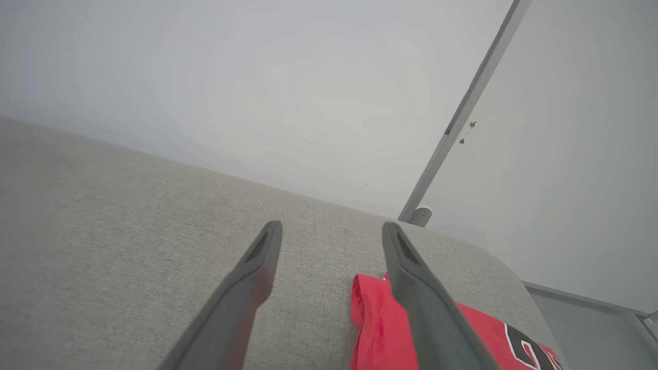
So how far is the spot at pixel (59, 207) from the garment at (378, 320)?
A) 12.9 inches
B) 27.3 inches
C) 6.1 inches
A)
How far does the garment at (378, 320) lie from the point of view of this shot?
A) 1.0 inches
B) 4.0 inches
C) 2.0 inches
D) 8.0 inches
D)
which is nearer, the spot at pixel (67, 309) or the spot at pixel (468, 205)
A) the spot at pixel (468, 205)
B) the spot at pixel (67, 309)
B)
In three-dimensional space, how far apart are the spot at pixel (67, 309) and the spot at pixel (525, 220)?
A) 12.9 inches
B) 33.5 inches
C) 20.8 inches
B)
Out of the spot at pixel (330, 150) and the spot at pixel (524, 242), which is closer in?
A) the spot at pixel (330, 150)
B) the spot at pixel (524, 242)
A)
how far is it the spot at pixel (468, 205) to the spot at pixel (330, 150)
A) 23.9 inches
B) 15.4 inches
B)
